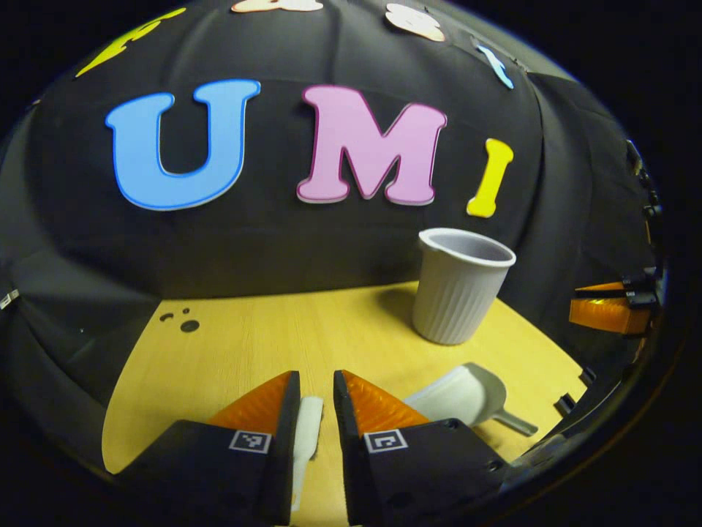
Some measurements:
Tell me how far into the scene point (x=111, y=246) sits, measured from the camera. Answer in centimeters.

31.8

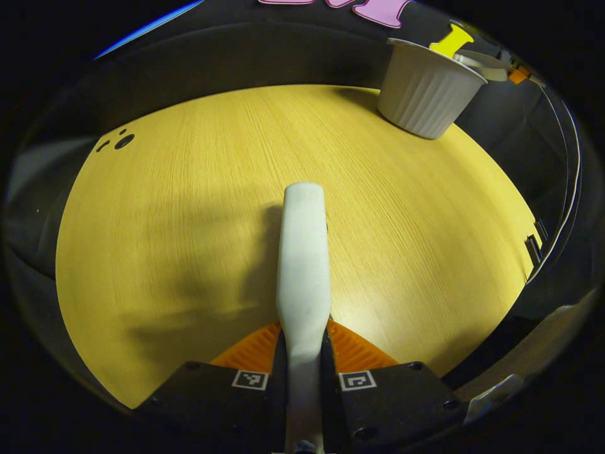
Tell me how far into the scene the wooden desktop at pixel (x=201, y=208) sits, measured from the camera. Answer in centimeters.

19.8

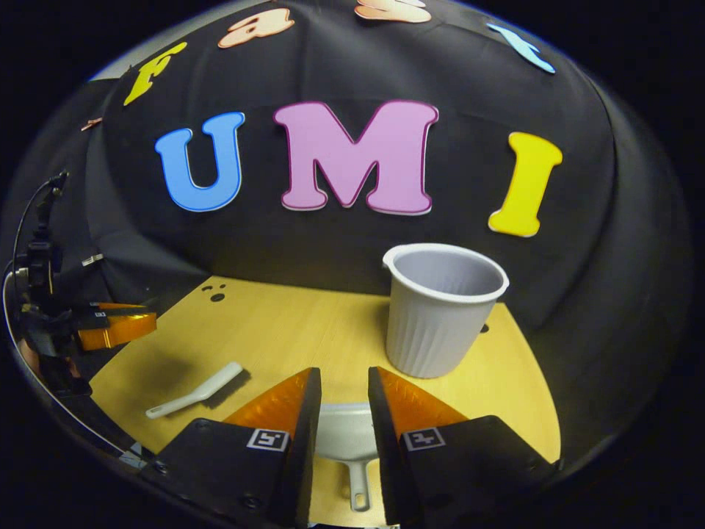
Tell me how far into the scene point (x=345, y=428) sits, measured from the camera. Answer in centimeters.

29.2

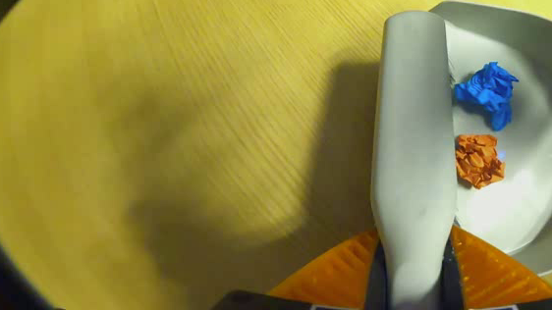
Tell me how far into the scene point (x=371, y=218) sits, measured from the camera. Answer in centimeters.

20.0

